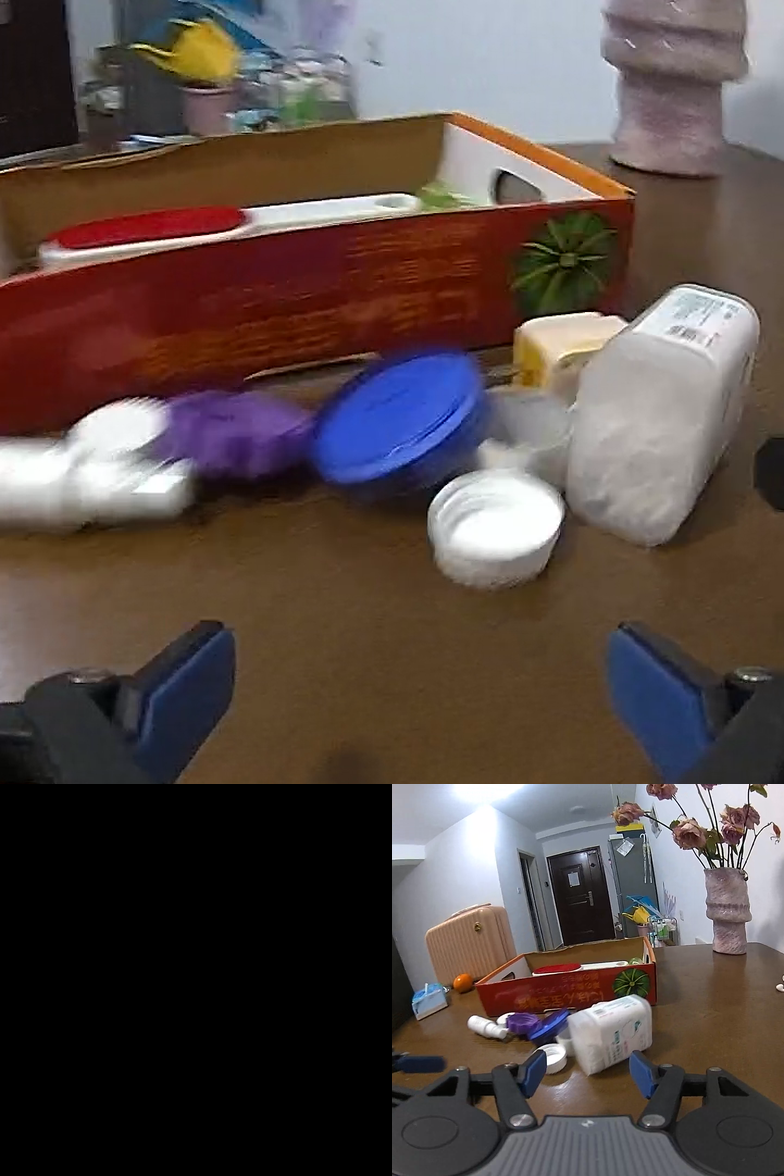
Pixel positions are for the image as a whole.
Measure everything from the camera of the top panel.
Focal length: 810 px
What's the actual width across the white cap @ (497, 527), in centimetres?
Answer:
4.2cm
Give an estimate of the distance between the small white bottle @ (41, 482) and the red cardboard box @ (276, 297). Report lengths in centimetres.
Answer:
12.5cm
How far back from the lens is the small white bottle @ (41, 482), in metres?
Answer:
0.254m
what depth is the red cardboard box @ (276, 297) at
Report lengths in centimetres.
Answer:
32.9cm
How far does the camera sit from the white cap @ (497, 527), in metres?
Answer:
0.252m
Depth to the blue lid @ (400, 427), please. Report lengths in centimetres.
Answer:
27.7cm
